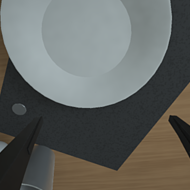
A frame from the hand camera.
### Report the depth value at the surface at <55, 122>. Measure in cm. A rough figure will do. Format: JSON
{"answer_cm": 30}

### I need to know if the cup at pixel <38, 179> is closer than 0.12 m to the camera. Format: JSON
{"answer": false}

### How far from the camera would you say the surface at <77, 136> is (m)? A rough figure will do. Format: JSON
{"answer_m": 0.32}

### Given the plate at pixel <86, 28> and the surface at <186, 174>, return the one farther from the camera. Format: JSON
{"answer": "surface at <186, 174>"}

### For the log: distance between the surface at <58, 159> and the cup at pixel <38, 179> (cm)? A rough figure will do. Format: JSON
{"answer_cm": 9}

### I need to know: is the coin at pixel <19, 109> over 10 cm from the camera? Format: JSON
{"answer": true}

